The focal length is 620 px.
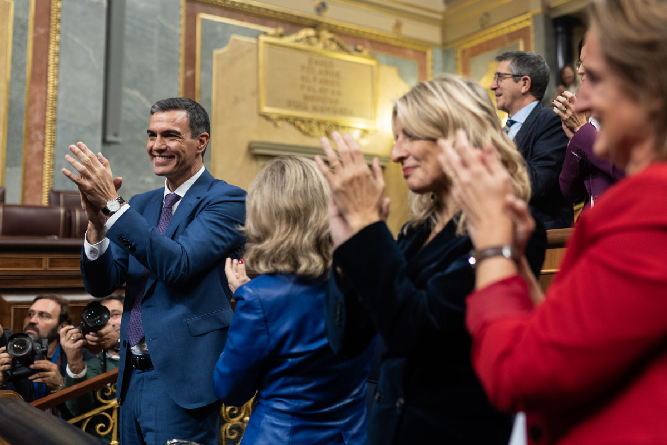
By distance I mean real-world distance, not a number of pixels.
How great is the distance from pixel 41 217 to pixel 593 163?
4.93m

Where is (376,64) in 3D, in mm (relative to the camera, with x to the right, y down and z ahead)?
(623, -2294, 9062)

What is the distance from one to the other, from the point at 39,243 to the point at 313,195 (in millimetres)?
3263

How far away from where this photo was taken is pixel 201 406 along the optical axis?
6.31ft

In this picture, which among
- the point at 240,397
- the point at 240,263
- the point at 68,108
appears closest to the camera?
the point at 240,397

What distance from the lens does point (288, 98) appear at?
327 inches

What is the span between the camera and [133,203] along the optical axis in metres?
2.35

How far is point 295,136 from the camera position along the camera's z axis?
8.36m

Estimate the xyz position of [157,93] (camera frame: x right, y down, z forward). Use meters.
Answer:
(-2.02, -1.49, 7.16)

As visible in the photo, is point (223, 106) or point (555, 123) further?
point (223, 106)

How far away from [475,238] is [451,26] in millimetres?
9496

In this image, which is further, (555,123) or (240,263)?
(555,123)

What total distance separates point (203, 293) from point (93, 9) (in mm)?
5728

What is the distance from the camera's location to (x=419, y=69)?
955 cm

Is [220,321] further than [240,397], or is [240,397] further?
[220,321]

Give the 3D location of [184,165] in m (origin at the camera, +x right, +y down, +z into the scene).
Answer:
(-0.53, -0.20, 2.21)

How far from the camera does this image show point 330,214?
3.99 feet

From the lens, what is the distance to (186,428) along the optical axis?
190cm

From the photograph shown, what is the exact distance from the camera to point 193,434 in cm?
192

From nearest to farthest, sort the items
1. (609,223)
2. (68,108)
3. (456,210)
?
(609,223) → (456,210) → (68,108)

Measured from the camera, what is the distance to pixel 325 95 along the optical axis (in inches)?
339

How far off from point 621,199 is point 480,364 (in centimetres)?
26

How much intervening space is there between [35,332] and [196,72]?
16.3 feet
